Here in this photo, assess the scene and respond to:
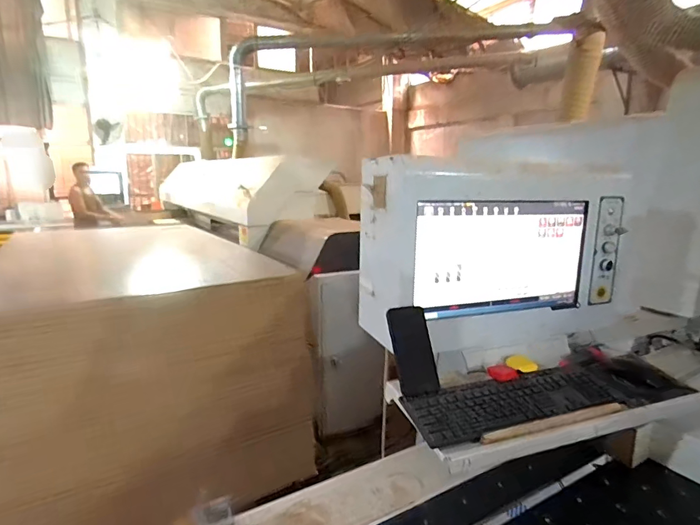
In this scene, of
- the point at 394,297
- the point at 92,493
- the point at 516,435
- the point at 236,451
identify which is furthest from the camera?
the point at 236,451

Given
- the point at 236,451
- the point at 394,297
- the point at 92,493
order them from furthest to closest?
the point at 236,451 → the point at 92,493 → the point at 394,297

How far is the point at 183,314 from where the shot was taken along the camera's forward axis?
2116 mm

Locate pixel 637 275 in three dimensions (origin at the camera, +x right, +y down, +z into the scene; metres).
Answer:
(1.047, 0.045, 1.573)

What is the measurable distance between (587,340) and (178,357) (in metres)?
1.741

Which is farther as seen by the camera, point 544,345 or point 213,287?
point 213,287

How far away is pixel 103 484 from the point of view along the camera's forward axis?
185.0cm

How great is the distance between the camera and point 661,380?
3.366 feet

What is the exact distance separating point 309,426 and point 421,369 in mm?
1586

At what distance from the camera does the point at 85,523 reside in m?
1.783

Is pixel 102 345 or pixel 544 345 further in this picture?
pixel 102 345

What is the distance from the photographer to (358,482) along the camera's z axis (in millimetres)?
725

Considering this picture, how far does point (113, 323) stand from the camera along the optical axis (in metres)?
1.936

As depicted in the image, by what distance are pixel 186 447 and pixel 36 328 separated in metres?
0.817

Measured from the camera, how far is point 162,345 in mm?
2058

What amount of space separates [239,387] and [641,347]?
70.02 inches

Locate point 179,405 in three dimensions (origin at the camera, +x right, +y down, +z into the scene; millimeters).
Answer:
(-793, 666, 2083)

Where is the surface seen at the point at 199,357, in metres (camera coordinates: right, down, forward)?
(-0.721, 0.454, 2.143)

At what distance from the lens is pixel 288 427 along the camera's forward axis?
7.401 ft

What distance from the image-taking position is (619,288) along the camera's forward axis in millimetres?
1651

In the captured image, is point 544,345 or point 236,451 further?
point 236,451

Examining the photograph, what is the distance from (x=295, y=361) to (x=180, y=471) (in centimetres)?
70.0

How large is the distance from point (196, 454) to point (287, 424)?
43.8 centimetres
